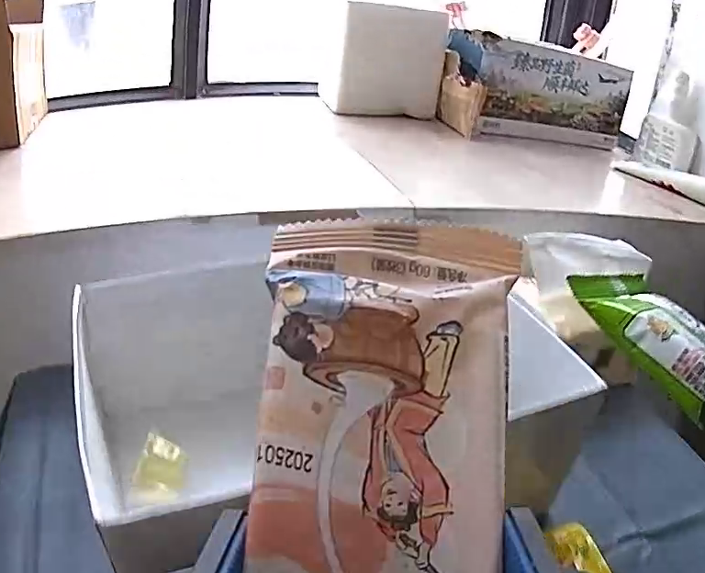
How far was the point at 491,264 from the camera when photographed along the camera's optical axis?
139 mm

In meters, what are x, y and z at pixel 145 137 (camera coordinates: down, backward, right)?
(-0.196, -0.670, -0.262)

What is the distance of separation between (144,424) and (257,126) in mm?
460

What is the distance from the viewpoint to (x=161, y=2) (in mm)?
840

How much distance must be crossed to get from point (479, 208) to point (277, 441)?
0.45 m

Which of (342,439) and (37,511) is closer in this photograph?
(342,439)

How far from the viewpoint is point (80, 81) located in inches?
33.77

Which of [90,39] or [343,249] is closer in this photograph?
[343,249]

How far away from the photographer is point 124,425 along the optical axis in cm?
40.3

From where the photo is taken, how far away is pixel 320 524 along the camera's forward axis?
0.11 meters

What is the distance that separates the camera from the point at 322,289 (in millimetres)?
131

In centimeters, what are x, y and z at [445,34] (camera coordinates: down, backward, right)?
(-39.0, -79.7, 13.6)

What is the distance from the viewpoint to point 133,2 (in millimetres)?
825

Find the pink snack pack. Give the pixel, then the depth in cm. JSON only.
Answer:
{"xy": [380, 548], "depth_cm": 10.3}

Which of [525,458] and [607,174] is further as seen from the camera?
[607,174]

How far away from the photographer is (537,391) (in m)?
0.37

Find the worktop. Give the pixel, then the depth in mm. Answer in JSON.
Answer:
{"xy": [40, 567], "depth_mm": 287}

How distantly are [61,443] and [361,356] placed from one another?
1.191ft

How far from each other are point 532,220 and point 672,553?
0.34m
